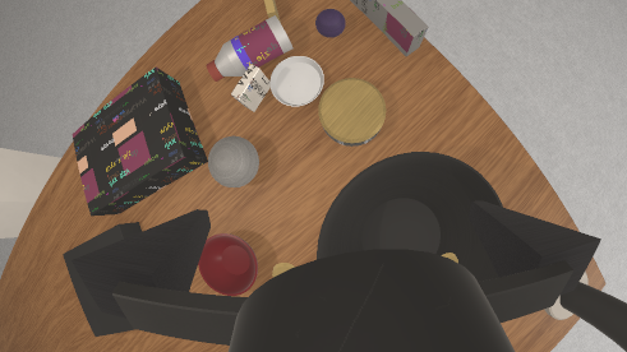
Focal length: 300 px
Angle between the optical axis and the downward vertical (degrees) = 8 deg
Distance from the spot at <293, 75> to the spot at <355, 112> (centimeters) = 11 cm
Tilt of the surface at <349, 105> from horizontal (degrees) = 0 deg
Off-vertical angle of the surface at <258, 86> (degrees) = 0 deg
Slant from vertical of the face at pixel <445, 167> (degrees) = 17 deg
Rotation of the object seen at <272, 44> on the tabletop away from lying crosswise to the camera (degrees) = 27 deg
